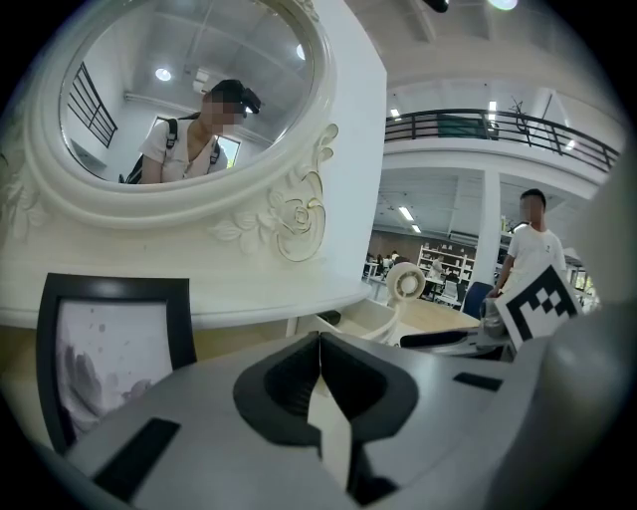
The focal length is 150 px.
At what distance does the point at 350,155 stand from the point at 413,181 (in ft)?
10.786

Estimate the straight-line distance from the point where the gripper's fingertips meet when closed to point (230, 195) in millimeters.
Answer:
189

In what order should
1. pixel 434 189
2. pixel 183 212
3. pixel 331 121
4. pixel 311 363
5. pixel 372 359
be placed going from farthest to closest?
pixel 434 189 → pixel 331 121 → pixel 183 212 → pixel 311 363 → pixel 372 359

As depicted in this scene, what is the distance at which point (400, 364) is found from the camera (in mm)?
59

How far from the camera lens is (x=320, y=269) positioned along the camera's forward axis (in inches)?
13.95

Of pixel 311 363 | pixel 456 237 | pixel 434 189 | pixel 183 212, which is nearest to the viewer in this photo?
pixel 311 363

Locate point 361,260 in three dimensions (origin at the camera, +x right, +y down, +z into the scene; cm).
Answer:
(17.8, 1.7, 58.7)

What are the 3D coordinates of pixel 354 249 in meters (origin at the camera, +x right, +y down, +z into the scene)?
(0.128, -0.023, 0.502)

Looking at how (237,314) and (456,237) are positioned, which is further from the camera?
(456,237)

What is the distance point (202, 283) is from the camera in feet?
0.578

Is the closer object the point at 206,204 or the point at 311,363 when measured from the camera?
the point at 311,363

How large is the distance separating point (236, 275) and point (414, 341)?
0.867 feet

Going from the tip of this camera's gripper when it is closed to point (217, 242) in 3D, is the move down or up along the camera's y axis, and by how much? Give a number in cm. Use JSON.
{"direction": "up", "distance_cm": 7.2}

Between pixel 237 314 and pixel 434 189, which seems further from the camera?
pixel 434 189

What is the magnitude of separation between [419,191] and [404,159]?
1450 mm

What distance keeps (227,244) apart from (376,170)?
602 millimetres

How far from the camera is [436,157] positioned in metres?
1.684

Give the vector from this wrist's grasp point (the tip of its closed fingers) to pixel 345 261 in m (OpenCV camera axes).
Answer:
(0.082, -0.037, 0.358)

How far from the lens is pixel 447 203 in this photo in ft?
9.670

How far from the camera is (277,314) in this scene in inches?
5.38

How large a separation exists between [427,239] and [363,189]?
5495mm

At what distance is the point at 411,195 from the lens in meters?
3.399

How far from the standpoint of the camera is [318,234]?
12.23 inches

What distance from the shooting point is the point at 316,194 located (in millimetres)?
287

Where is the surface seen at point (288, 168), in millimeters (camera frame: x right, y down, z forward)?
(-48, -143, 222)

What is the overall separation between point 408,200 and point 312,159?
14.833ft

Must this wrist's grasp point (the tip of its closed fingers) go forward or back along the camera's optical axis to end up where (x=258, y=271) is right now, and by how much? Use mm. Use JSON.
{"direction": "forward", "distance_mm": 128}
